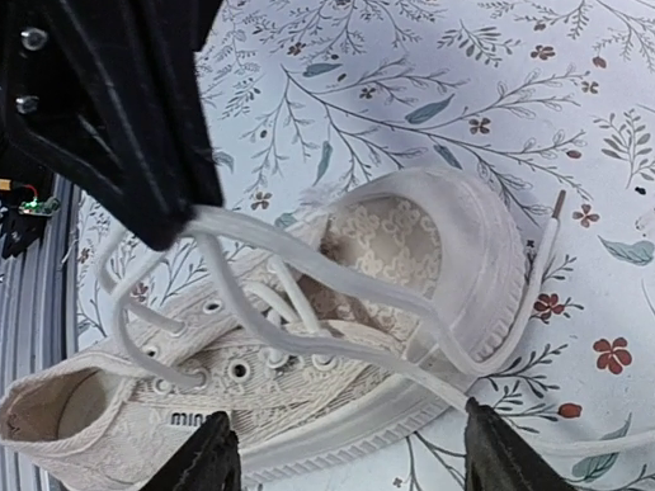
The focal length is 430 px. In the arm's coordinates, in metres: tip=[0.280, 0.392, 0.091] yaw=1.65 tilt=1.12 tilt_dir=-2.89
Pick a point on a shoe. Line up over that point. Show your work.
Shoe: pixel (99, 421)
Going straight down, the gripper lands at: (419, 453)
Gap right in the image ≈ -0.107 m
Gap up in the image ≈ 0.002 m
Image right, in the arm's axes = (cos(yaw), sin(yaw)) = (cos(1.65), sin(1.65)) = (-0.079, 0.997)
Image up, in the arm's axes = (-sin(yaw), cos(yaw)) = (-0.997, -0.079)
Move = gap right × image right + gap up × image up = -0.107 × (-0.079, 0.997) + 0.002 × (-0.997, -0.079) = (0.006, -0.107) m
Goal = tip + move = (0.280, 0.392) + (0.006, -0.107) = (0.286, 0.285) m
Distance to move = √(0.006² + (-0.107)²) = 0.107 m
Already lined up (within 0.02 m)? 0.107 ≥ 0.02, so no
